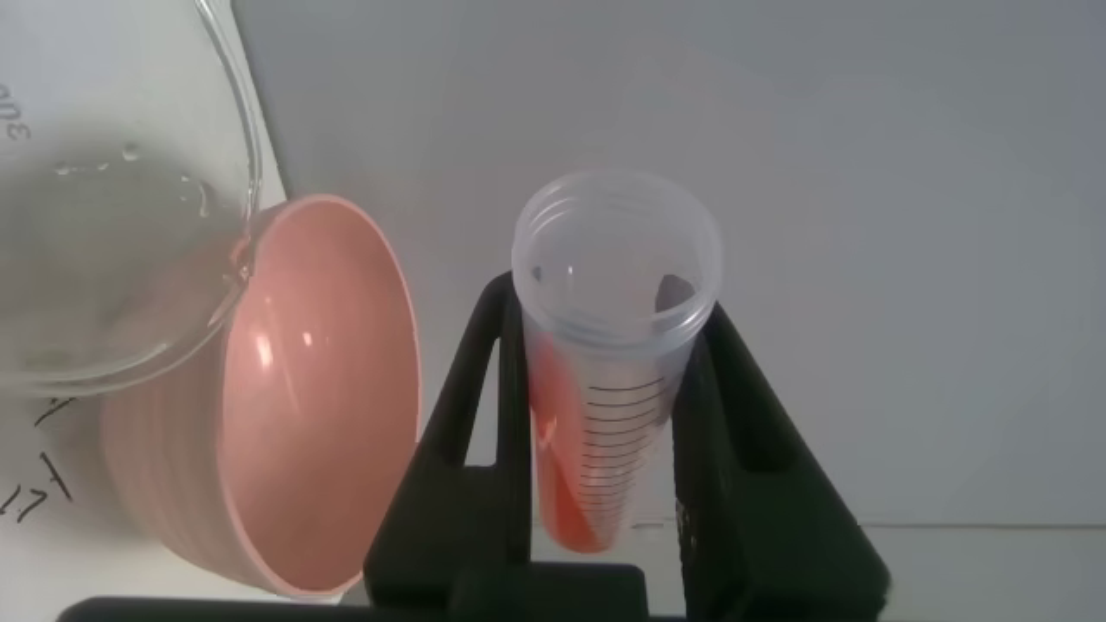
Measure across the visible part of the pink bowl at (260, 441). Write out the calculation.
Real span ≈ 14.1 cm
Opposite edges: (177, 553), (404, 283)
Span in pixels = √((404 − 177)² + (553 − 283)²) = 353 px
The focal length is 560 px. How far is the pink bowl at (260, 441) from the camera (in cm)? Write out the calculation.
Depth = focal length × real span / span in pixels = 560 × 14.1 / 353 = 22.4 cm
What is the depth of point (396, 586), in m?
0.064
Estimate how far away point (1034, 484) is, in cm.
34.2
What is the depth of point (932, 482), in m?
0.350
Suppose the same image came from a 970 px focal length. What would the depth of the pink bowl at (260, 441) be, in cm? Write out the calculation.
Depth = focal length × real span / span in pixels = 970 × 14.1 / 353 = 38.7 cm
